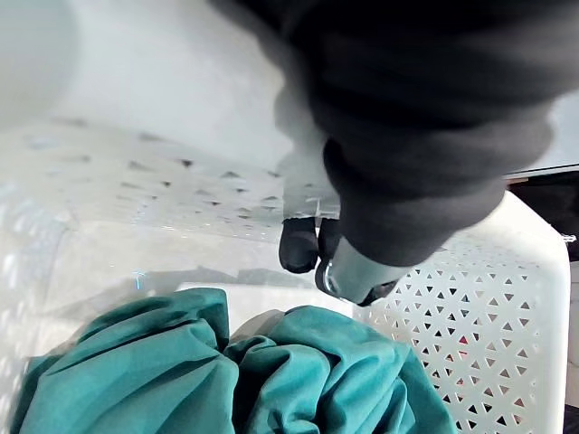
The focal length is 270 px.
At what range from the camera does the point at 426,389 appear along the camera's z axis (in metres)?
0.201

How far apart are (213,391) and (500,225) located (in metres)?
0.151

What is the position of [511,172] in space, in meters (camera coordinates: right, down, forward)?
(0.040, -0.010, 0.050)

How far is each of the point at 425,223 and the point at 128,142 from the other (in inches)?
3.11

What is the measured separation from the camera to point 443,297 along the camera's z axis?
228mm

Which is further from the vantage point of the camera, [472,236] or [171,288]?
[171,288]

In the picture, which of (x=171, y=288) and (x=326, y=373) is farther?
(x=171, y=288)

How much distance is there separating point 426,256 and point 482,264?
139 millimetres

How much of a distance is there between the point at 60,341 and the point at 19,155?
0.404ft

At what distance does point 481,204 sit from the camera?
6.2 cm

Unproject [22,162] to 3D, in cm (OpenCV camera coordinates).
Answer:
(-8.6, -2.0, 8.6)

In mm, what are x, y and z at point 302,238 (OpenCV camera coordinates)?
(3, 6, 131)

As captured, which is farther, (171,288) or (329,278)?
(171,288)

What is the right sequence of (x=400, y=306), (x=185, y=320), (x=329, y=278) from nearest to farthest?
(x=329, y=278) → (x=185, y=320) → (x=400, y=306)

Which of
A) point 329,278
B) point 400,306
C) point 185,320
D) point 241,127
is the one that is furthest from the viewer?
point 400,306

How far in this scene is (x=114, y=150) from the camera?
0.259ft

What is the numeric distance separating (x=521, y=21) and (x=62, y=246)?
0.711 ft

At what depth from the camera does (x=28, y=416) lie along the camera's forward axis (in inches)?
4.57

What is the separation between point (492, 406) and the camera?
0.190 meters

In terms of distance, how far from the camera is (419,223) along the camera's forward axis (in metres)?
0.063

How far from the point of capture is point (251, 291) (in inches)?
8.78

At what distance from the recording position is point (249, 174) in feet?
0.301
